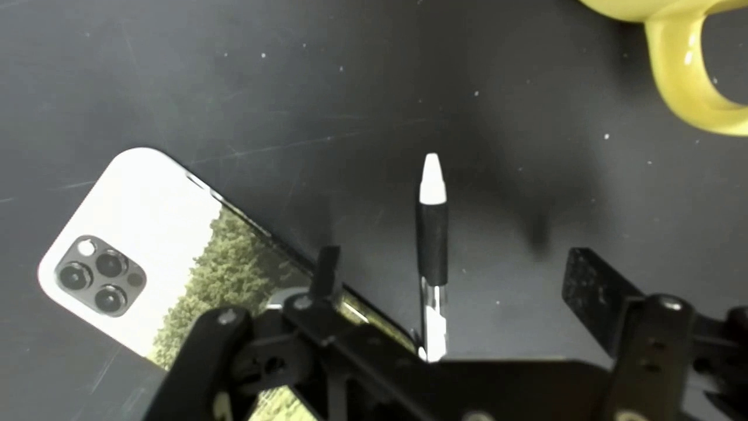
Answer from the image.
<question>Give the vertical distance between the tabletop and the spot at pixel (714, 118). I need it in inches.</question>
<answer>It's 1.9 inches up.</answer>
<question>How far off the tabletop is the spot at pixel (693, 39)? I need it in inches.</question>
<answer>Its height is 1.0 inches.</answer>
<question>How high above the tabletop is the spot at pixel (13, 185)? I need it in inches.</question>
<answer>Its height is 0.0 inches.</answer>
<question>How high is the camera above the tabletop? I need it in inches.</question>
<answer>It's 6.7 inches up.</answer>
